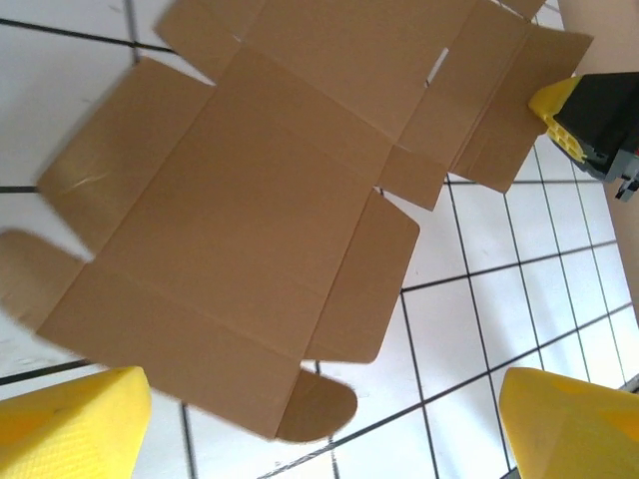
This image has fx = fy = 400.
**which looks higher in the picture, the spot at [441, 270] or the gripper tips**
the spot at [441, 270]

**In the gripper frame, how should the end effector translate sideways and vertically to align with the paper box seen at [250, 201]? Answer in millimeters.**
52 left / 29 down

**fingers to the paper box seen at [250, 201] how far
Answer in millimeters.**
210

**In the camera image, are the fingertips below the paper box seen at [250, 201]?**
yes

